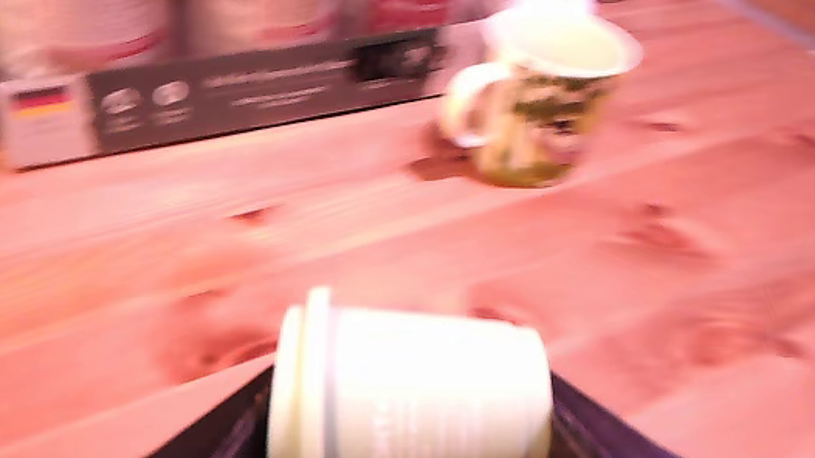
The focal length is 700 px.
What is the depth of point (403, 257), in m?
0.38
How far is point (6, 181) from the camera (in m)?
0.39
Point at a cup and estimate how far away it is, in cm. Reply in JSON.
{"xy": [389, 399], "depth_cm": 10.4}
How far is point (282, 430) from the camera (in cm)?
10.3
